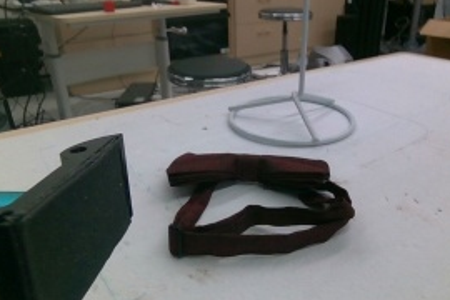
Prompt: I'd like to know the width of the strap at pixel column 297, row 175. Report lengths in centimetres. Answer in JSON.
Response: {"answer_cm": 10.7}

